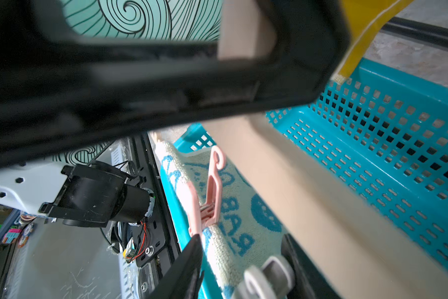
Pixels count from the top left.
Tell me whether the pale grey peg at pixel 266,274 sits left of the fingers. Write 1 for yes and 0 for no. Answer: 0
